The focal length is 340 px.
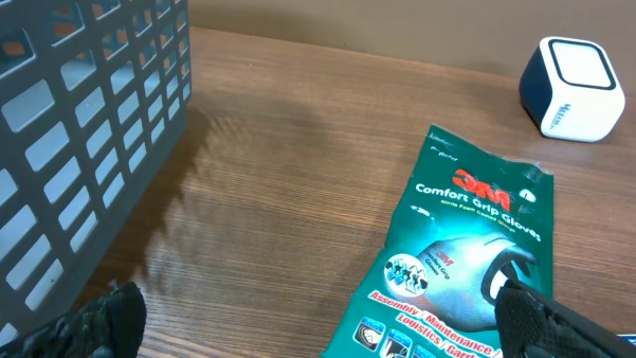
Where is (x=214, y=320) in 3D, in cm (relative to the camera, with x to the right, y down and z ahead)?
(-7.1, 9.6, 23.4)

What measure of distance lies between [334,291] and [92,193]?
0.176m

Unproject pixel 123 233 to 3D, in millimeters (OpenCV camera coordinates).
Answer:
(-158, 44, 278)

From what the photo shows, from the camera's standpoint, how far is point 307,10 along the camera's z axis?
0.554 m

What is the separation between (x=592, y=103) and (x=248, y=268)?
0.432 metres

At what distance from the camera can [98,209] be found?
0.743 ft

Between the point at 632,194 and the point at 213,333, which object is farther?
the point at 632,194

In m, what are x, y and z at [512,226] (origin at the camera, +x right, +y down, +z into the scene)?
(0.167, 0.040, 0.290)

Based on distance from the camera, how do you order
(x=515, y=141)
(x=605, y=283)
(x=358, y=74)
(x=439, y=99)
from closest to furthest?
(x=605, y=283) < (x=515, y=141) < (x=439, y=99) < (x=358, y=74)

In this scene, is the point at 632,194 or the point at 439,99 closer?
the point at 632,194

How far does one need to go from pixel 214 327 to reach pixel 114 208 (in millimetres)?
115

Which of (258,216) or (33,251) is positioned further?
(258,216)

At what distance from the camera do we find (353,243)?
0.952 feet

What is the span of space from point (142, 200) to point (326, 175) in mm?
172

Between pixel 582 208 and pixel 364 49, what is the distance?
39.4cm

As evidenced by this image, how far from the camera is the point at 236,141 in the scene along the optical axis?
1.236 ft

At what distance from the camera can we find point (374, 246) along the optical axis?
29.0 cm

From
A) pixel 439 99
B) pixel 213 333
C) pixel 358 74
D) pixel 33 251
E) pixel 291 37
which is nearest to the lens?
pixel 33 251

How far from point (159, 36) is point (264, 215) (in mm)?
164

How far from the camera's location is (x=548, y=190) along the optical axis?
0.344 metres

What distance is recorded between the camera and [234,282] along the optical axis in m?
0.255

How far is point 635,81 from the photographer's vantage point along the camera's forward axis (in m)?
0.538

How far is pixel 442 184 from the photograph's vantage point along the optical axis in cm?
31.9
